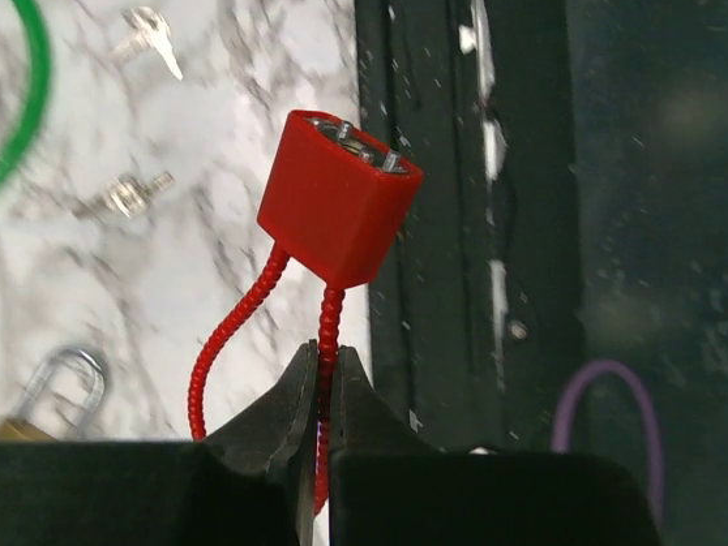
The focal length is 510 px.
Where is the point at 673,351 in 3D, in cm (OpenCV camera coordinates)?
(22.0, 5.6, 36.3)

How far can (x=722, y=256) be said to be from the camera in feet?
1.196

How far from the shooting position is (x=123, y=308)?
0.353 meters

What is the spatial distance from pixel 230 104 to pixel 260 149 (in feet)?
0.121

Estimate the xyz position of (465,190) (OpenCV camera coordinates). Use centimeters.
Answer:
(7.0, -5.7, 36.1)

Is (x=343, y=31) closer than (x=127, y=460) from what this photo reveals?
No

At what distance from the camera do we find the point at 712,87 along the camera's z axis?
365 millimetres

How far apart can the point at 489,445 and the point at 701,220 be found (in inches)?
8.56

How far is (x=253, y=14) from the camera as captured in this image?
35.7cm

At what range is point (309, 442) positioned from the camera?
0.082 m

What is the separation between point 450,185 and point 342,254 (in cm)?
25.9

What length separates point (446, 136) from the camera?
1.186 feet

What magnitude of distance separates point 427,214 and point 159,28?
0.226 meters

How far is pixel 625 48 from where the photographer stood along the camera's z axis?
363 mm

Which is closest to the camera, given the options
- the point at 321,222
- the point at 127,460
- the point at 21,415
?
the point at 127,460

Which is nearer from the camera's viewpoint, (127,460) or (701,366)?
(127,460)

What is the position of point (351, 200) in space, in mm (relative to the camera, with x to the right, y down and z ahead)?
(-3, -16, 112)

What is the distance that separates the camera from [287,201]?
0.123 metres

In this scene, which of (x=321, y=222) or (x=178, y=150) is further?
(x=178, y=150)

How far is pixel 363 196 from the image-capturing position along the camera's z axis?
10.9 cm

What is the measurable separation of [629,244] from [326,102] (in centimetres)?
23.4

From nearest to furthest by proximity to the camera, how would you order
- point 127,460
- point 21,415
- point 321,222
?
point 127,460 → point 321,222 → point 21,415

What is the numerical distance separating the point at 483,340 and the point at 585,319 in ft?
0.240
